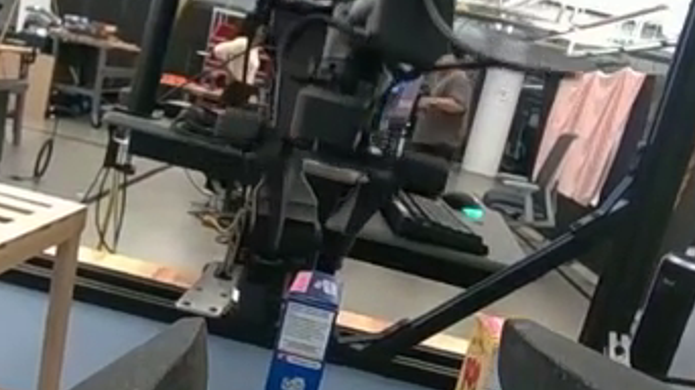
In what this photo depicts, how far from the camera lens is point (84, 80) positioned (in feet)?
17.535

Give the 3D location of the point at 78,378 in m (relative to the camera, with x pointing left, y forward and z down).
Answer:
(0.231, 0.539, 0.158)

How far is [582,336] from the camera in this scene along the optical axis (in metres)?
0.712

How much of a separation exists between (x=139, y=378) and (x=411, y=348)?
652 millimetres

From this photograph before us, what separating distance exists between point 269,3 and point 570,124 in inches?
187.26

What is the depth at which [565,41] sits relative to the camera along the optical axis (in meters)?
4.872

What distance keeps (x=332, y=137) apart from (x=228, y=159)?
646mm

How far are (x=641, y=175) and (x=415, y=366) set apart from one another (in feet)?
0.974

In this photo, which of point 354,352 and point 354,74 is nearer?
point 354,74

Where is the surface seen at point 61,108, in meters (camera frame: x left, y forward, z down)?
(2.359, 5.290, -0.713)

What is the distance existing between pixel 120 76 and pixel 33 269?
16.493 feet

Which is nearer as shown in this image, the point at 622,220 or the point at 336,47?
the point at 336,47

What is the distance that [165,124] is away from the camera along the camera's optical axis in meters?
1.180

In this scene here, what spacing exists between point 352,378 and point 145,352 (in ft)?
2.015

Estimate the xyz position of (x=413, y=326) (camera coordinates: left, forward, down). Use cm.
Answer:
(-6.9, 70.4, 14.0)

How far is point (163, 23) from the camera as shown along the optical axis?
117.3 cm

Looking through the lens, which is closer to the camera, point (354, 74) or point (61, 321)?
point (61, 321)

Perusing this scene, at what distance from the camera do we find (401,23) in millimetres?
451

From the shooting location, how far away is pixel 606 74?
4.956 m

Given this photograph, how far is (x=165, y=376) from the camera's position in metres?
0.080

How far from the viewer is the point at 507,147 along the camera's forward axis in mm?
5155

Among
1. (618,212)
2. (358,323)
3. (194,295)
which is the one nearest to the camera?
(618,212)

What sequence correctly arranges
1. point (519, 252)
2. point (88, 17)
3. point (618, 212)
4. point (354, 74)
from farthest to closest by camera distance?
1. point (88, 17)
2. point (519, 252)
3. point (618, 212)
4. point (354, 74)
